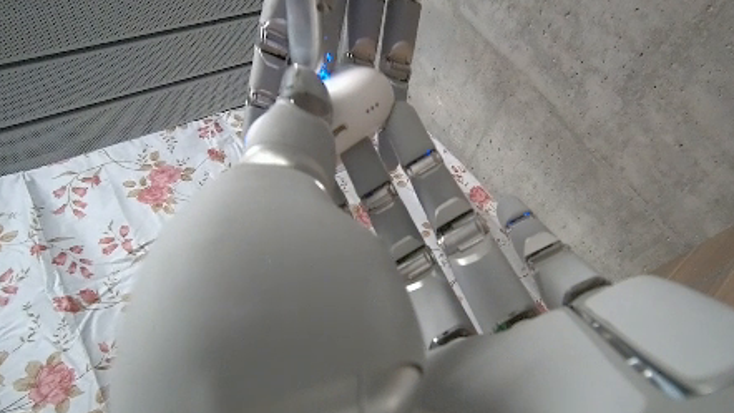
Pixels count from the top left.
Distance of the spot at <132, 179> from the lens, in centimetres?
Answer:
81.1 centimetres
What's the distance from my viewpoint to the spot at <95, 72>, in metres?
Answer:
1.451 metres
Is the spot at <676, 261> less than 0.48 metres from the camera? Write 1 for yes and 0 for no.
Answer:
0
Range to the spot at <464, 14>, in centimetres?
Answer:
95.8 centimetres
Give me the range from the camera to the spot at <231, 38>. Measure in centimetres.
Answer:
166.0 centimetres
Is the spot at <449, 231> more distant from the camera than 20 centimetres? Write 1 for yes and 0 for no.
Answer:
0
